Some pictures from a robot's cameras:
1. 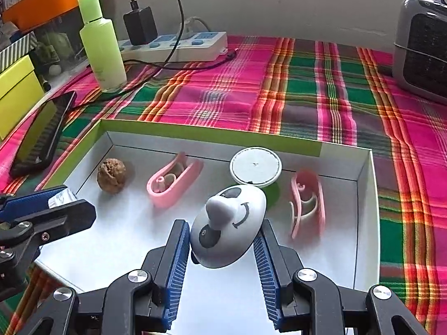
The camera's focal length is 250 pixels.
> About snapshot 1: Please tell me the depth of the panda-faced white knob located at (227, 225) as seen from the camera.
Approximately 105mm.
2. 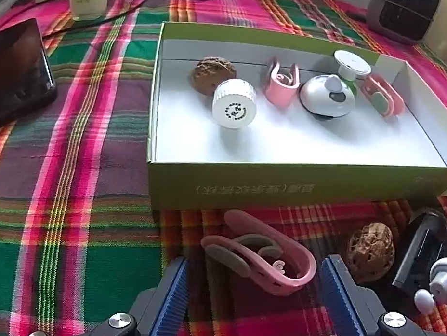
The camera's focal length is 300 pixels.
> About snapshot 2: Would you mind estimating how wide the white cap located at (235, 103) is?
Approximately 26mm.
